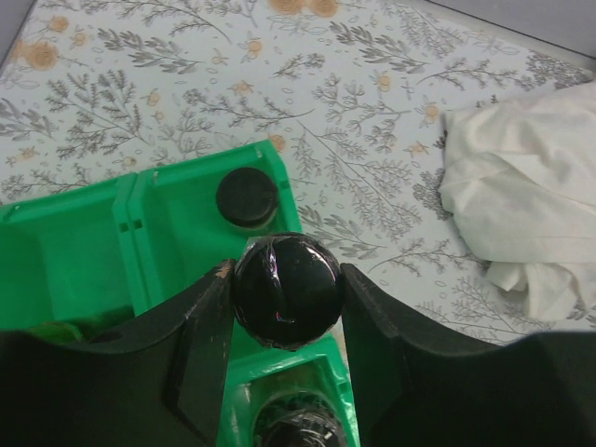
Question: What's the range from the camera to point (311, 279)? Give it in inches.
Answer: I'd say 5.1 in.

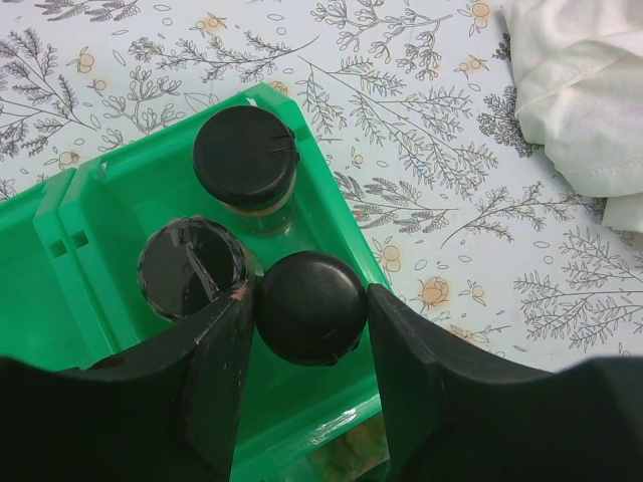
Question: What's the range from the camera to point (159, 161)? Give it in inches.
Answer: I'd say 8.8 in.

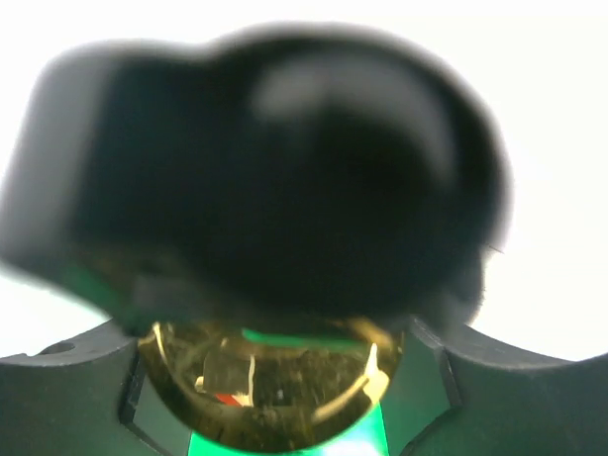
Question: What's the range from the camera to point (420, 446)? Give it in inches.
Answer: I'd say 1.1 in.

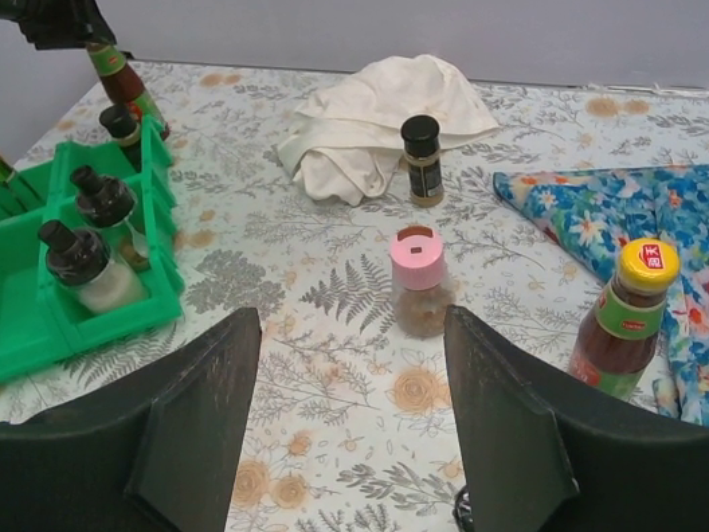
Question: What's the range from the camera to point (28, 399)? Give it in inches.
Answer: I'd say 22.0 in.

